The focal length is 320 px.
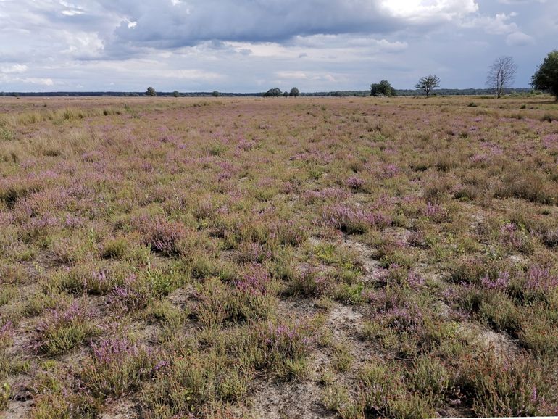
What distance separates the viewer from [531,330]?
367 cm

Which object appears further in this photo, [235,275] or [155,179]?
[155,179]

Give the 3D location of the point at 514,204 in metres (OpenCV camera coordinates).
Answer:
(6.03, -0.12, 8.13)

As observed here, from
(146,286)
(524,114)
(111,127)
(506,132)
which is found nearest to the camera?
(146,286)

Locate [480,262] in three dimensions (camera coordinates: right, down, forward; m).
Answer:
(3.35, 0.88, 5.28)

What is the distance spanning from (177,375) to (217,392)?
16.9 inches

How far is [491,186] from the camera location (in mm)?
9391

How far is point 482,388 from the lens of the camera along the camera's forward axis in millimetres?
3043

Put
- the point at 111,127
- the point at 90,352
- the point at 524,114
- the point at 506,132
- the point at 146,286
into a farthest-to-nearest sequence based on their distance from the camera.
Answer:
the point at 524,114
the point at 111,127
the point at 506,132
the point at 146,286
the point at 90,352

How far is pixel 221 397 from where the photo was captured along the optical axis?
10.2 ft

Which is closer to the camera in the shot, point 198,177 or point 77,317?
point 77,317

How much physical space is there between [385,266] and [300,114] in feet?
108

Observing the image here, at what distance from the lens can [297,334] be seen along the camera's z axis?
3.73 metres

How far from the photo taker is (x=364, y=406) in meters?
2.99

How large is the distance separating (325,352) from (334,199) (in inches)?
224

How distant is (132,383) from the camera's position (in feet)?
10.7

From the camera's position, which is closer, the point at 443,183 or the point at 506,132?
the point at 443,183

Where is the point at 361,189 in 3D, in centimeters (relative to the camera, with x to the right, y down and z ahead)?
(263, -63, 1008)

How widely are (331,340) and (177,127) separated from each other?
2303 cm

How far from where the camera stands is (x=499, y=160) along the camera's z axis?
1232 centimetres

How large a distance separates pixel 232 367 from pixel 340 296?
6.47 ft

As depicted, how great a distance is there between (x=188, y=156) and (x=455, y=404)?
1324cm

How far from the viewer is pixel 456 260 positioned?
220 inches
